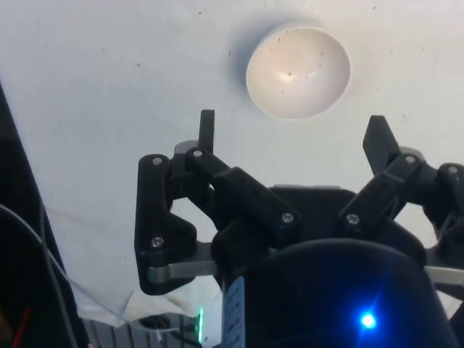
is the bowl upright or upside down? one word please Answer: upright
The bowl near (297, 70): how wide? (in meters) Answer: 0.121
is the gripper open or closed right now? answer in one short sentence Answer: the gripper is open.
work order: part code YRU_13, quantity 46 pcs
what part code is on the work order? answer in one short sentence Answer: the part code is YRU_13.
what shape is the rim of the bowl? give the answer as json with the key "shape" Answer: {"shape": "round"}
